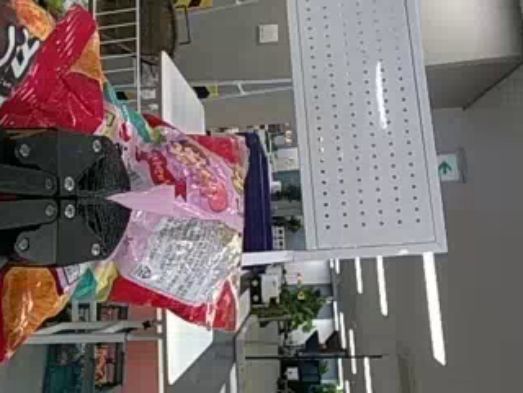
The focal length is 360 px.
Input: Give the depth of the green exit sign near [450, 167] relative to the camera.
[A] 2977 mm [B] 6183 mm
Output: [A] 2977 mm
